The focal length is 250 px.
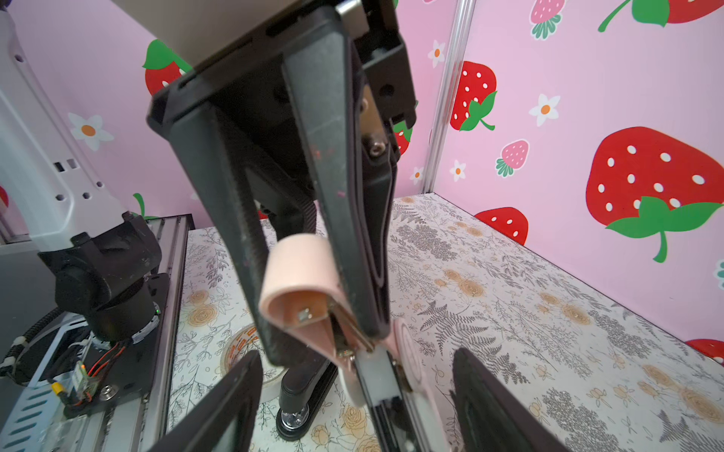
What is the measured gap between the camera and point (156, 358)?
31.2 centimetres

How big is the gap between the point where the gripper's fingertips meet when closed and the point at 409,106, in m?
0.102

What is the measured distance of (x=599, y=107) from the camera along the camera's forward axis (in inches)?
19.32

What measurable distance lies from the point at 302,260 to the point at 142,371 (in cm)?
36.5

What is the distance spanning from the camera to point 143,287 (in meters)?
0.325

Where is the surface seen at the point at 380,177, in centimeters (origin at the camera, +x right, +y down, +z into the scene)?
(1.0, -1.7, 10.6)

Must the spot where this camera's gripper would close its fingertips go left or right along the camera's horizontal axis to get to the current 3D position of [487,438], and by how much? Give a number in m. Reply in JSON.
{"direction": "right", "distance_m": 0.039}

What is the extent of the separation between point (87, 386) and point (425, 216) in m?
0.672

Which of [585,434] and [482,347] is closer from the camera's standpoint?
[585,434]

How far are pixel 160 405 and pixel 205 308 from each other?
0.427 ft

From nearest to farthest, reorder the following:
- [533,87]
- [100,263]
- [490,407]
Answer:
[490,407] < [100,263] < [533,87]

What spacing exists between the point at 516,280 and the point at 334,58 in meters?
0.563

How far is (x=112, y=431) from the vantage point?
9.93 inches

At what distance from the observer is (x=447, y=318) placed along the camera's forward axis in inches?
16.11

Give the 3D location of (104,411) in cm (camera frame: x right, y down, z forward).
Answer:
(-26.5, 18.8, 26.5)

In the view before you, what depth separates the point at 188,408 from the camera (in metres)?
0.275

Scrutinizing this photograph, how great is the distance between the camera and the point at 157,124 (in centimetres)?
9.6

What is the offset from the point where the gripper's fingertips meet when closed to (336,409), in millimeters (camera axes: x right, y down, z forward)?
(-23, 150, 190)

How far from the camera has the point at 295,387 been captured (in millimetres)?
241

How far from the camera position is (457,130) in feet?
2.576

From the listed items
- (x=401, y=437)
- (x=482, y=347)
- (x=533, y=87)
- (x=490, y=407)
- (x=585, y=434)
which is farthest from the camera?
(x=533, y=87)

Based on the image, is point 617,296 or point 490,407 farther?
point 617,296

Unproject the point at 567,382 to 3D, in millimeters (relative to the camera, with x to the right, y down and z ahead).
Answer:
(277, 202, 334)

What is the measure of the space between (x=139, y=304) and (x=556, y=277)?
0.713 meters

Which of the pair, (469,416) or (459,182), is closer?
(469,416)

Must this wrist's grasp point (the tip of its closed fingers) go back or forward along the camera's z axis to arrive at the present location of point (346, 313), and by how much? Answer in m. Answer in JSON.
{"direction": "back", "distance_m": 0.025}

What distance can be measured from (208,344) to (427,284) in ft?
1.176
